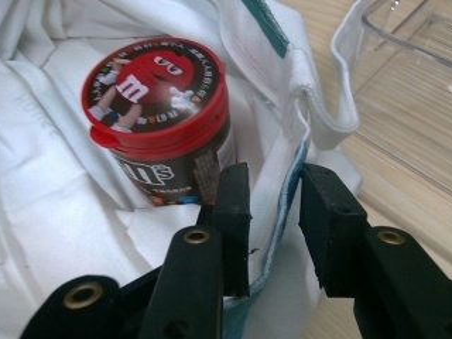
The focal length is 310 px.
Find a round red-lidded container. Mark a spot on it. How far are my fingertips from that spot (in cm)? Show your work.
Where the fingertips would meet: pixel (272, 187), depth ≈ 11.2 cm
Round red-lidded container: pixel (156, 102), depth ≈ 12.8 cm
Ahead = object depth - fingertip depth = 12.8 - 11.2 = 1.6 cm
Right of the fingertips ≈ -4.7 cm
Down from the fingertips ≈ -3.4 cm
Total distance = sqrt(ahead^2 + right^2 + down^2) = sqrt(1.6^2 + (-4.7)^2 + (-3.4)^2) = 6.0 cm
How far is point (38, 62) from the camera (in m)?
0.26
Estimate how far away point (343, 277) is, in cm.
7.8
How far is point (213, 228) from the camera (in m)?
0.07
